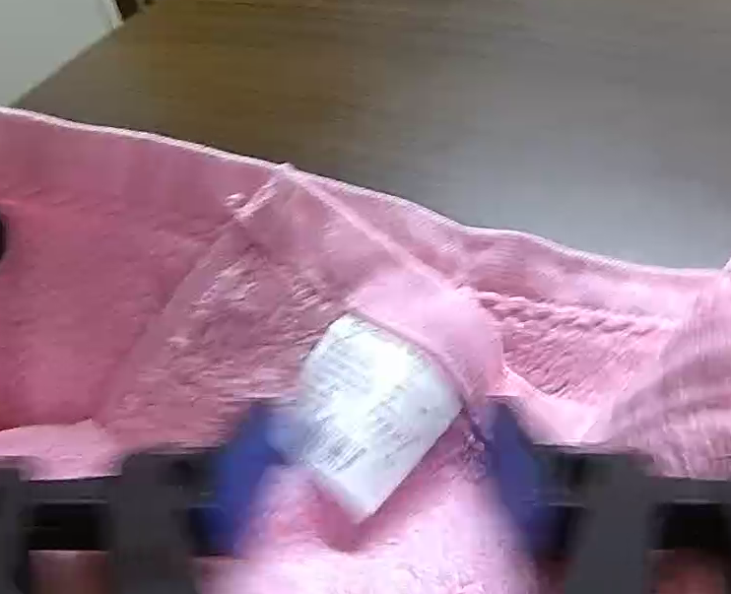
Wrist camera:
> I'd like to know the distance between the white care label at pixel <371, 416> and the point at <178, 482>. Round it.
approximately 7 cm
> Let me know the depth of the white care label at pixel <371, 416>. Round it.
approximately 16 cm
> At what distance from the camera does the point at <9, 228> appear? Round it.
approximately 16 cm
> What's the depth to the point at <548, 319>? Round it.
approximately 20 cm
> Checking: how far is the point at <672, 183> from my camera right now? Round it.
approximately 24 cm
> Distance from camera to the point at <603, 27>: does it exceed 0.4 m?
no
